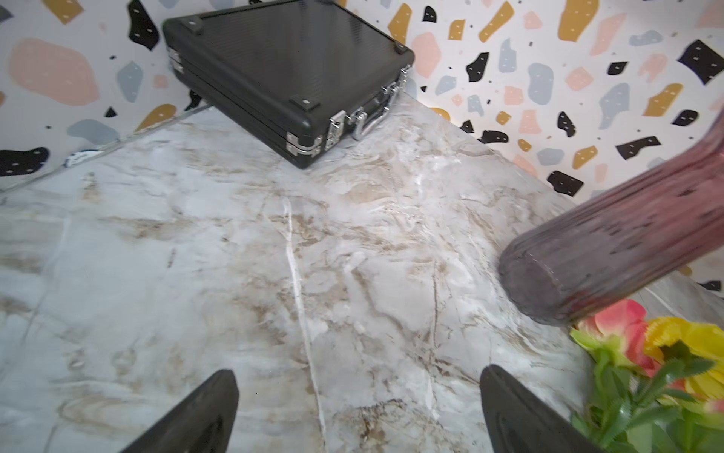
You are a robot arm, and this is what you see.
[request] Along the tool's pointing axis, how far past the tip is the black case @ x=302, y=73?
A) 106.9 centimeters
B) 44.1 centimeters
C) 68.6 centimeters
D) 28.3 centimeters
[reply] D
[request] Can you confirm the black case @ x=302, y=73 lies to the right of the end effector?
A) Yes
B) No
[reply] B
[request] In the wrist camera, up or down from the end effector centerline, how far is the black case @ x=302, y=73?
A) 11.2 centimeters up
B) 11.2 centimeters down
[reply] A
